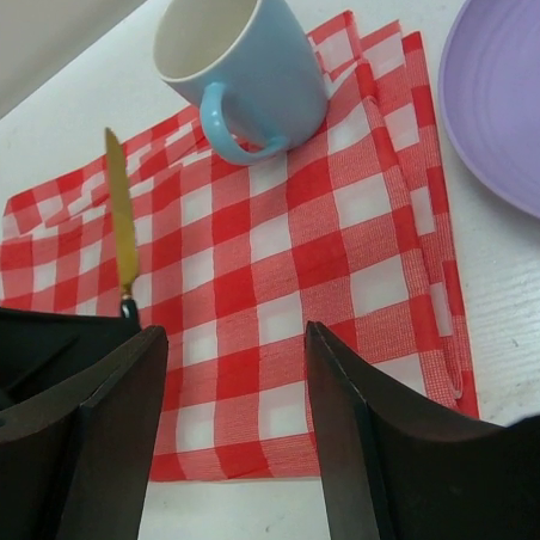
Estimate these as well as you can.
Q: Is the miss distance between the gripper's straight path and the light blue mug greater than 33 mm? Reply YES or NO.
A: NO
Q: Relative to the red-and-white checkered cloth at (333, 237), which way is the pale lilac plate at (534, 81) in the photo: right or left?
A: right
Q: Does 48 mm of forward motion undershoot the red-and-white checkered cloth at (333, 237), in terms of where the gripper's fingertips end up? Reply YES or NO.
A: YES
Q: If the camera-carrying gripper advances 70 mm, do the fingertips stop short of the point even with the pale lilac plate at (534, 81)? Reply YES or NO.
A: YES
